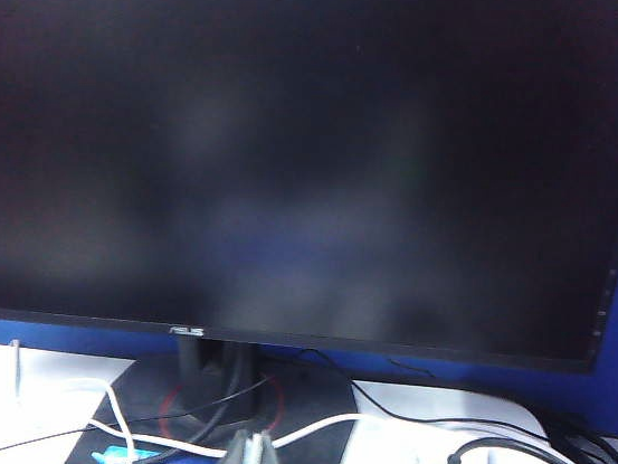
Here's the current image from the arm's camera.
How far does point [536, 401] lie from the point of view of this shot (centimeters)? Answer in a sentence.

Point [536, 401] appears at a camera distance of 54.0 cm.

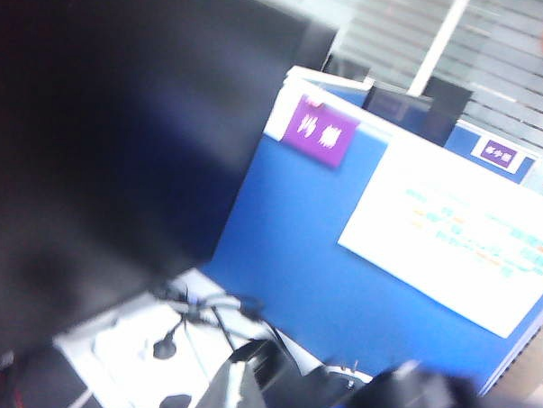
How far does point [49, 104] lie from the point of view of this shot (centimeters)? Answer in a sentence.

Point [49, 104] appears at a camera distance of 27.0 cm.

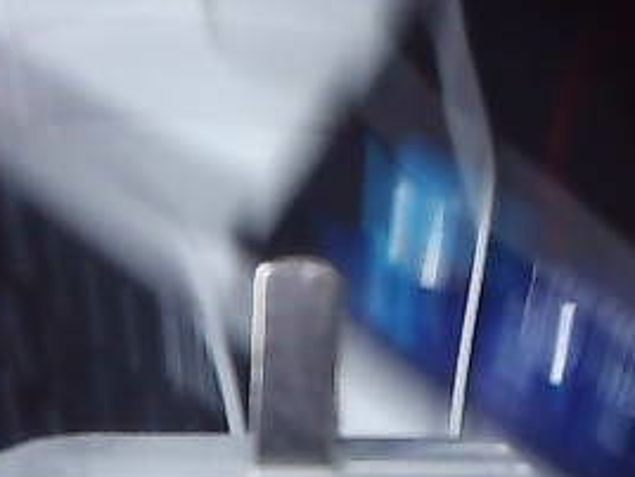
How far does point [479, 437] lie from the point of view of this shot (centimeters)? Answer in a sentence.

Point [479, 437] appears at a camera distance of 33.5 cm.

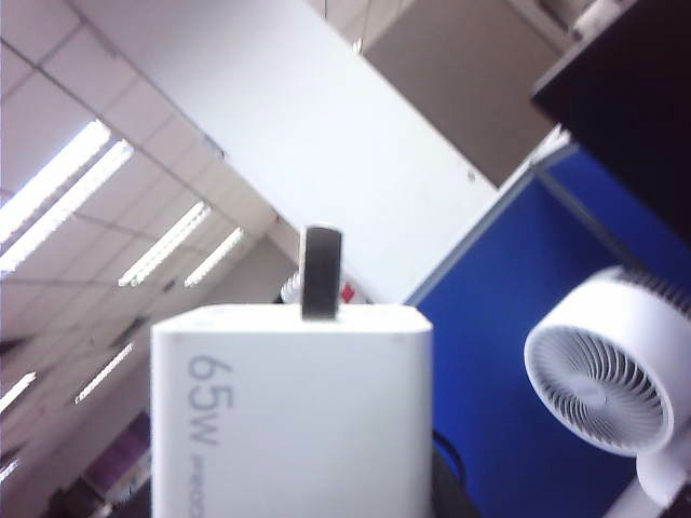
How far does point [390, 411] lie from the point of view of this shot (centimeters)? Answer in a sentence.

Point [390, 411] appears at a camera distance of 7.9 cm.

